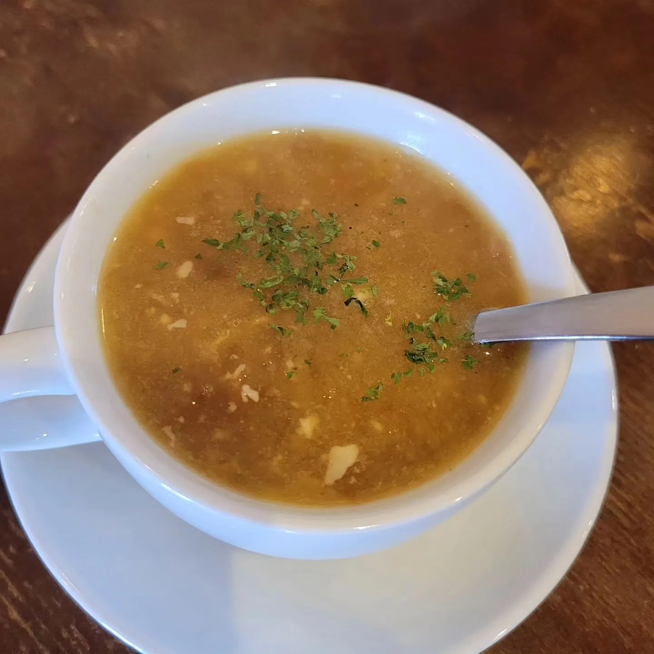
| depth reading for the cup rim (mm) | 187 |
| Euclidean distance the cup rim at 289,512 to the spot at 240,312 (mm) | 52 |
| spatial distance the spot at 501,547 to the spot at 147,307 (mm) | 99 |
| depth at the spot at 240,312 (mm) | 217 |
| distance from camera to the spot at 501,547 (mm) | 217 |
